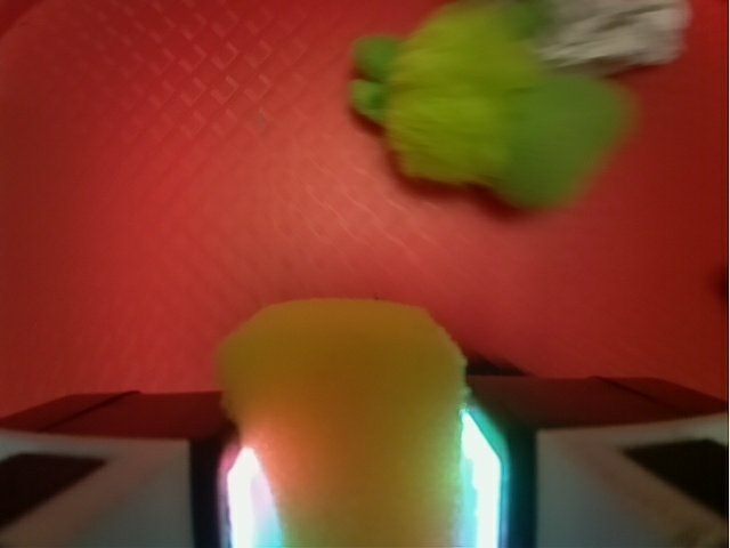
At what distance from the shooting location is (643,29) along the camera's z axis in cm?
11.7

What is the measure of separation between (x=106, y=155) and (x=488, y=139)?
0.133 metres

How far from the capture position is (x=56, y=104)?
131mm

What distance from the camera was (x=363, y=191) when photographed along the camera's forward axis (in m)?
0.133

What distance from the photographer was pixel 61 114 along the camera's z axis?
13.2 centimetres

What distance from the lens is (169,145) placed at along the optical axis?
5.21 inches

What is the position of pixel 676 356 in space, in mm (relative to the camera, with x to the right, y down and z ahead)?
(132, 31, 139)

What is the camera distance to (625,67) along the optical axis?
0.124 m

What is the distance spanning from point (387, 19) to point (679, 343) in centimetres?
16.6

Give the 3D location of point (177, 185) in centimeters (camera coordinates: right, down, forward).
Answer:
(-6.1, -3.4, 13.4)

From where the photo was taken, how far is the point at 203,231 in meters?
0.135

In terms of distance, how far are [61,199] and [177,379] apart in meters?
0.081

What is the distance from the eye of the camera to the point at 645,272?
0.136 metres

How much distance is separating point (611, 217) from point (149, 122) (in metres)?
0.172
